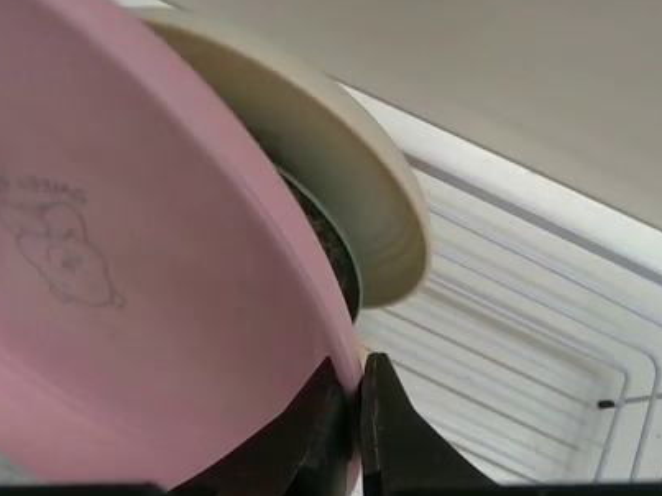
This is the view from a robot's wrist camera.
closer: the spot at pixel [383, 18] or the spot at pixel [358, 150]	the spot at pixel [358, 150]
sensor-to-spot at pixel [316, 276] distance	125 millimeters
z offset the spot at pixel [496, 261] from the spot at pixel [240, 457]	341 millimeters
